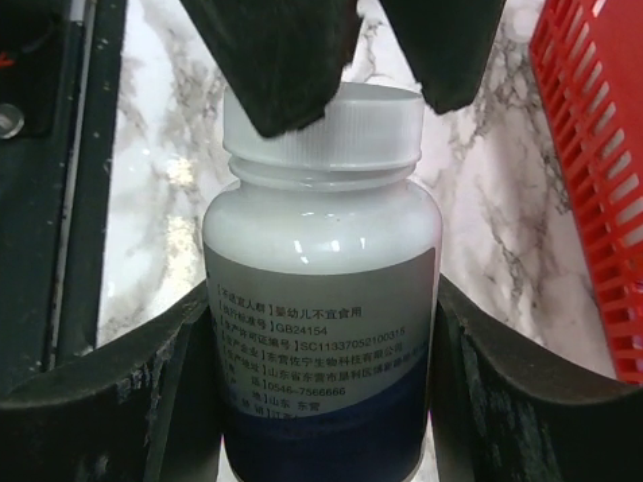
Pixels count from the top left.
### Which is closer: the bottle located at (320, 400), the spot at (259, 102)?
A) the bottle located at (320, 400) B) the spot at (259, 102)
B

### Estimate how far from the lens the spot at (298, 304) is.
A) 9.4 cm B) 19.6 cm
A

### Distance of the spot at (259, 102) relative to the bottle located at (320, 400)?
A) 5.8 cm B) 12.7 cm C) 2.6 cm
A

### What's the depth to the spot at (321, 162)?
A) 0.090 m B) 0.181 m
A

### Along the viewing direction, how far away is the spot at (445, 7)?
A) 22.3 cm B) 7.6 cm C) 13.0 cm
C

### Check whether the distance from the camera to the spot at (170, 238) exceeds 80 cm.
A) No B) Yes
A

